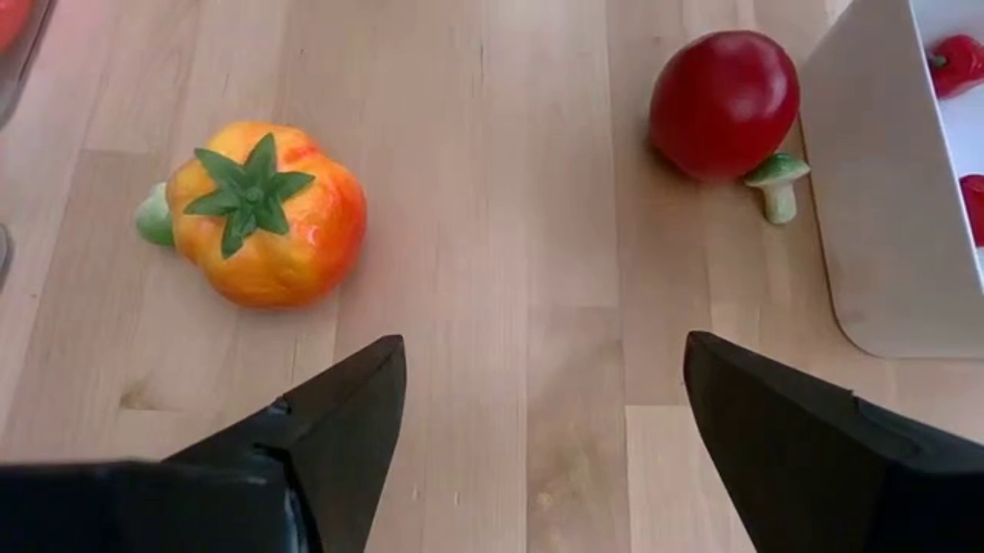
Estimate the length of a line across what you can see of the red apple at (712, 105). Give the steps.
Actual size ~ 6.8 cm
Endpoints: (651, 105), (798, 105)
Apparent size = 798 - 651 = 147 px
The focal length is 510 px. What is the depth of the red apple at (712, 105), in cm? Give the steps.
Distance = focal length * actual size / apparent size = 510 * 6.8 / 147 = 23.6 cm
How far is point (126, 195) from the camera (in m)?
0.255
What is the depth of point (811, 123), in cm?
28.1
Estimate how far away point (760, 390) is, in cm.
8.0
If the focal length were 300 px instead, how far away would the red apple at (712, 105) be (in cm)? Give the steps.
Distance = focal length * actual size / apparent size = 300 * 6.8 / 147 = 13.9 cm
